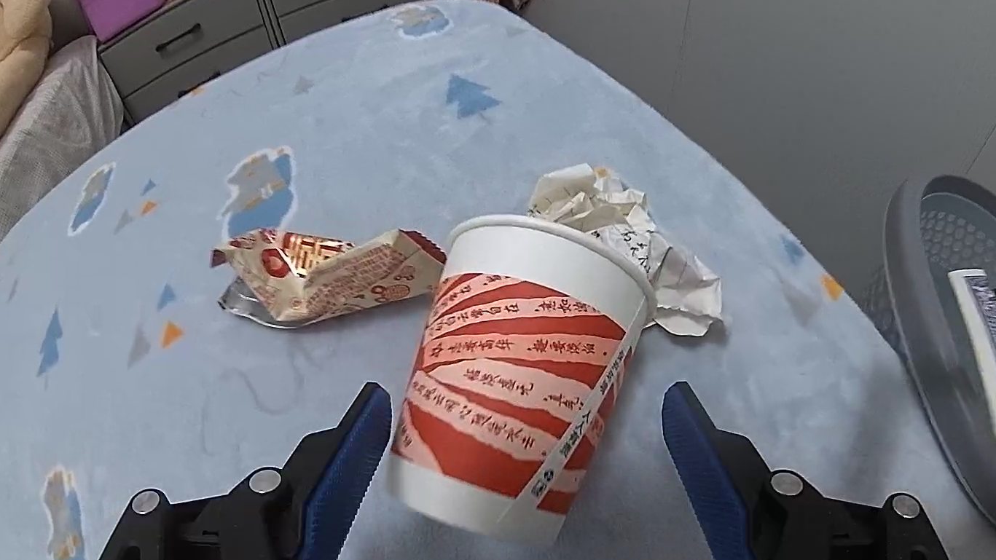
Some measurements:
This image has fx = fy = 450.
Compared with the snack wrapper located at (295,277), the red-and-white paper cup is, in distance from the camera, closer.
The side of the image the snack wrapper must move toward to reach the red-and-white paper cup is the right.
